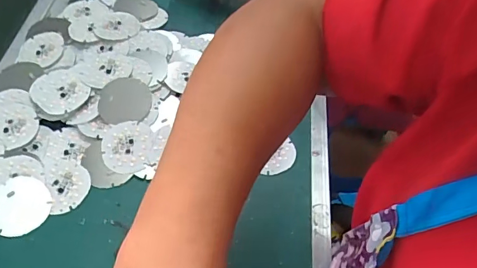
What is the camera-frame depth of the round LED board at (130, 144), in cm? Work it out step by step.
Edge pixels: (128, 121), (127, 173)
Real size across the view ≈ 5.8 cm
Size in pixels = √((128 − 127)² + (173 − 121)²) = 52 px
Focal length ≈ 430 px
Depth = focal length × real size / size in pixels = 430 × 5.8 / 52 = 48.0 cm
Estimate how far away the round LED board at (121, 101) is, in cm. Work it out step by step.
Edge pixels: (98, 101), (152, 101)
Real size across the view ≈ 6.3 cm
Size in pixels = 152 − 98 = 54 px
Depth = focal length × real size / size in pixels = 430 × 6.3 / 54 = 50.2 cm
